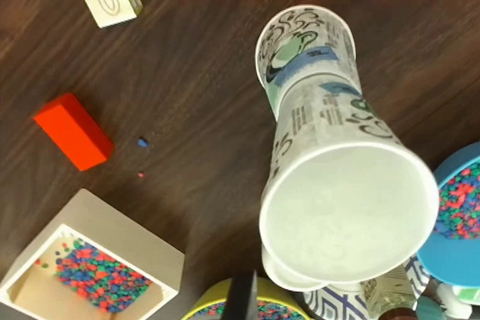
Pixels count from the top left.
The red block less wide than 10 cm? (Y/N)
Answer:
Y
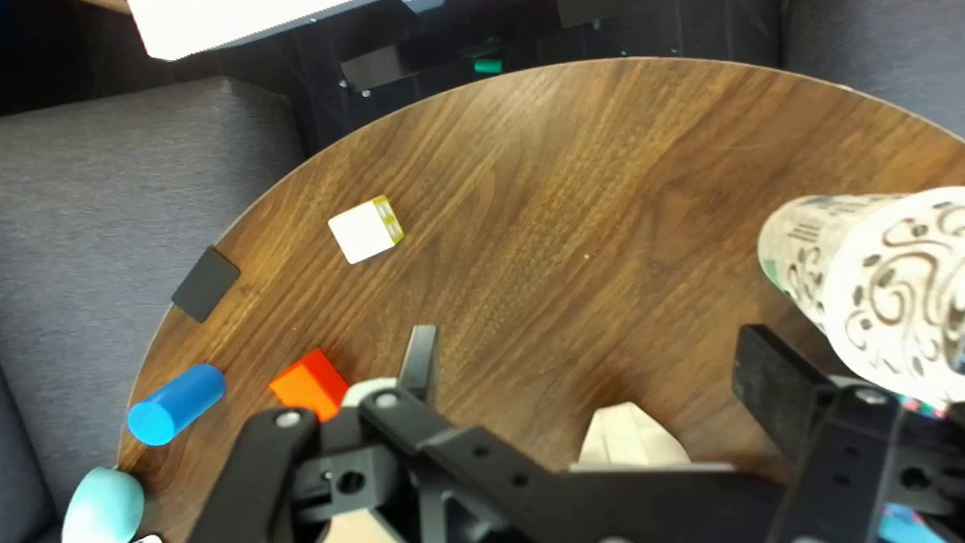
The blue cylinder less wide than 1 cm? (Y/N)
Answer:
N
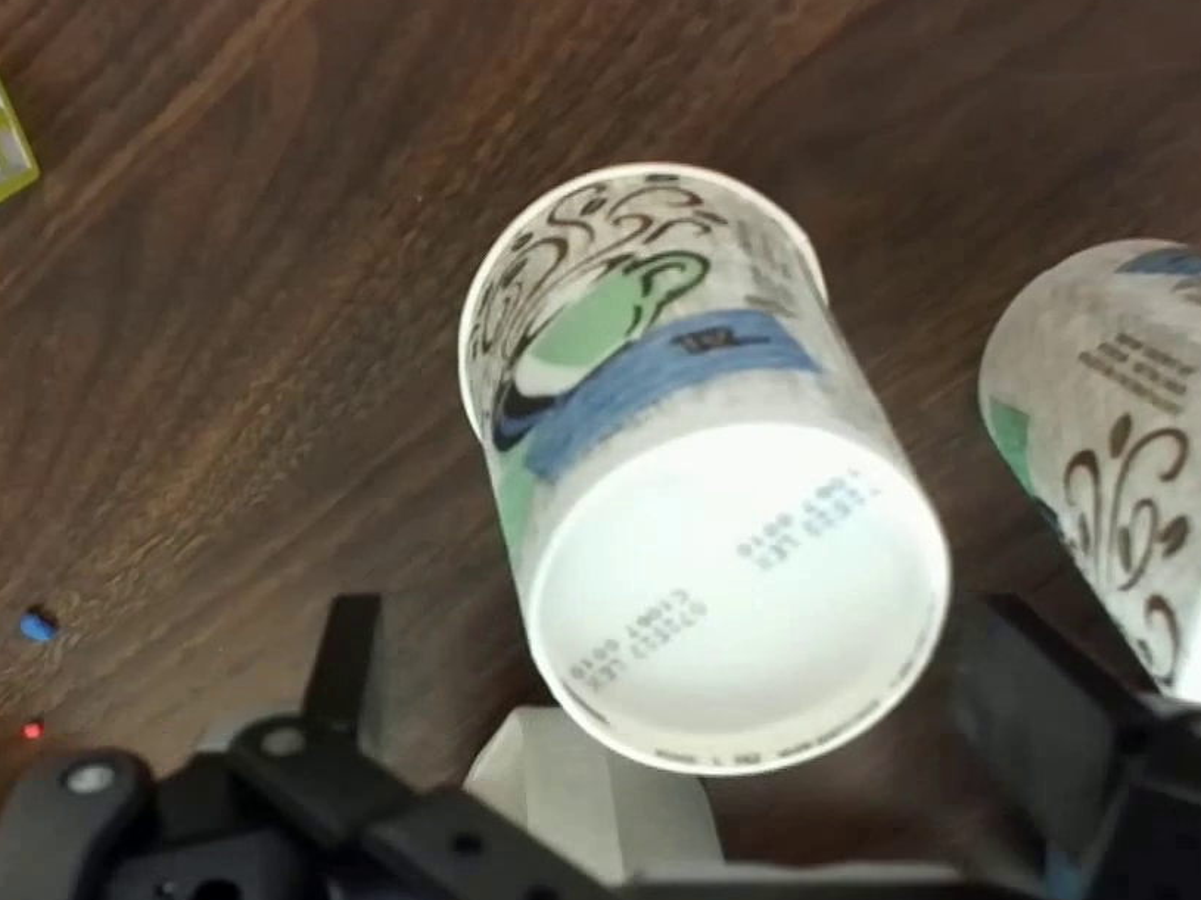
The top cup located at (721, 528) less wide than 3 cm? (Y/N)
Answer:
N
